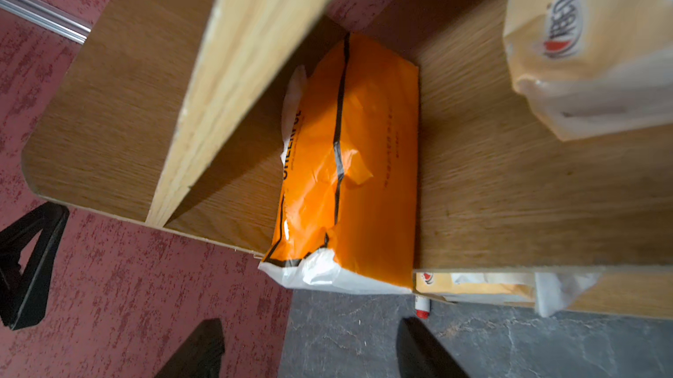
**If I wanted my jaws lined up with the orange pack at pixel (347,214), how far would I slide sideways in inches?**
right 0.9 in

**Compute the distance along the gripper's forward axis from the finger tips to the orange pack at pixel (347,214). (in inches)**
2.8 in

